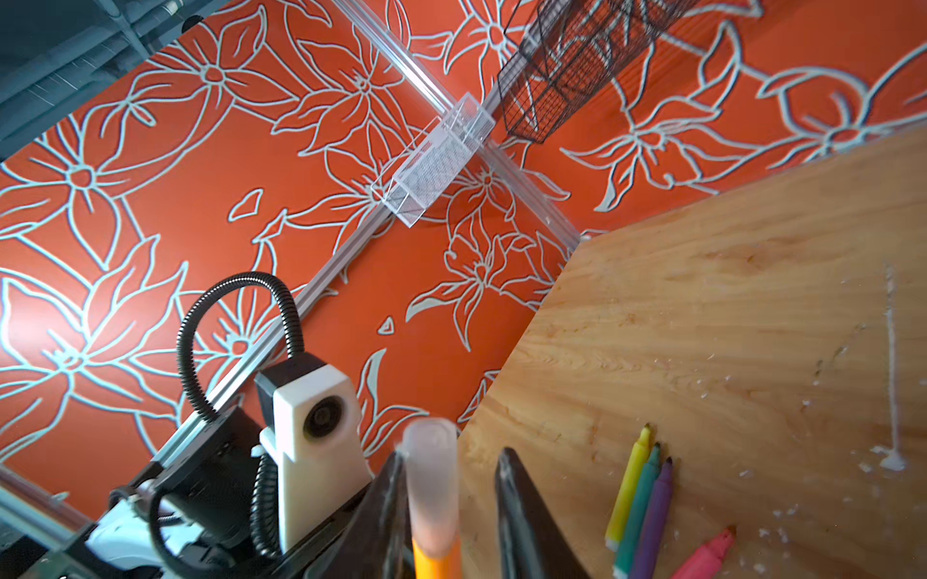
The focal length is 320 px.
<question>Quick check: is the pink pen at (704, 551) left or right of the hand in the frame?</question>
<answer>right</answer>
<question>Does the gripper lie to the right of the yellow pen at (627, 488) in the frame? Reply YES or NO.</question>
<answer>NO</answer>
